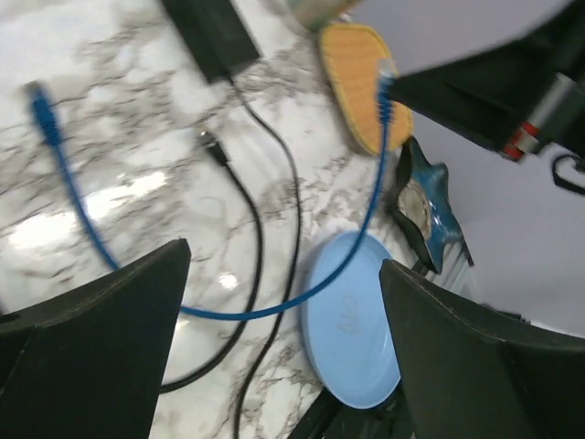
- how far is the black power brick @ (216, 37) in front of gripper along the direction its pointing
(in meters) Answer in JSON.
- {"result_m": 0.258}
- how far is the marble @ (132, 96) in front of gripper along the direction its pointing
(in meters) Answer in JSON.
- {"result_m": 0.190}
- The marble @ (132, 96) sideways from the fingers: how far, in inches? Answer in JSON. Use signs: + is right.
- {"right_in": -5.1}
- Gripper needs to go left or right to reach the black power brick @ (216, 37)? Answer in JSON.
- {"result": "left"}
